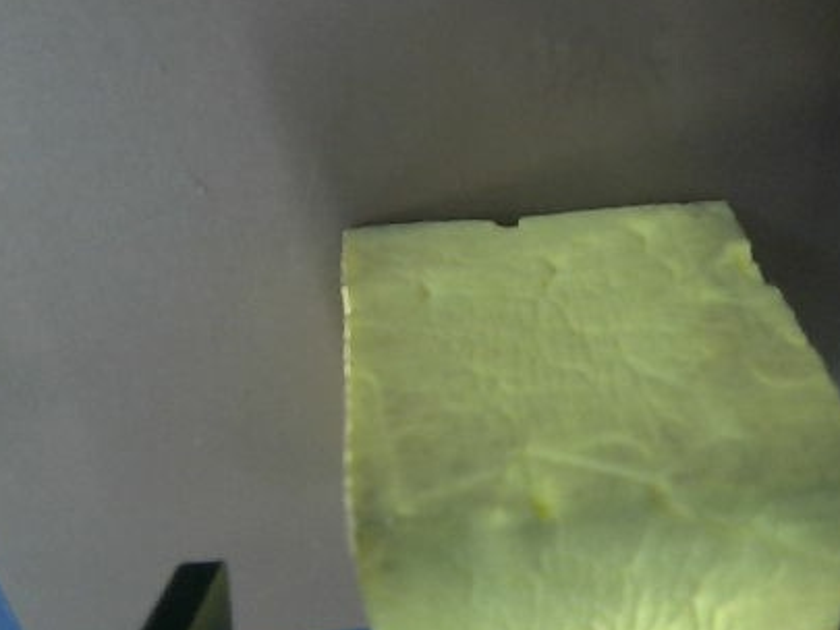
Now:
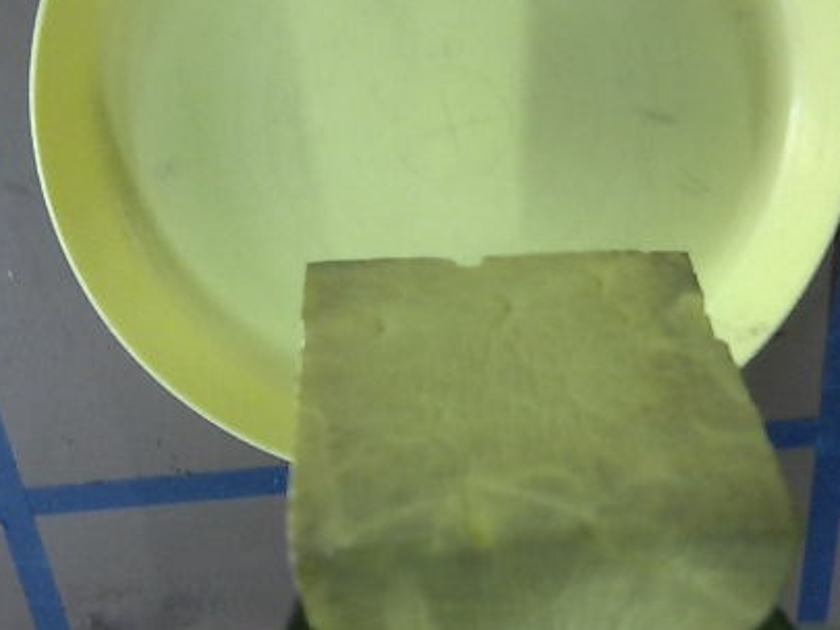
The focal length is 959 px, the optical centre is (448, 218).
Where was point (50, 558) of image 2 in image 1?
out of view
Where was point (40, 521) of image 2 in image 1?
out of view
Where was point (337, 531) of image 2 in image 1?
moved
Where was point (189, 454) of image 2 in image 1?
out of view
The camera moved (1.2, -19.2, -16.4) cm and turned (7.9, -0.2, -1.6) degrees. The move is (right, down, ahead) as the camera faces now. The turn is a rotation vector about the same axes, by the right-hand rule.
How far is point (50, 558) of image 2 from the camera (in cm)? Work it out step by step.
In image 1: out of view, so can't triangulate
Depth by eye ≈ 30.6 cm
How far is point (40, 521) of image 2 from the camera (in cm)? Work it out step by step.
In image 1: out of view, so can't triangulate
Depth by eye ≈ 30.1 cm
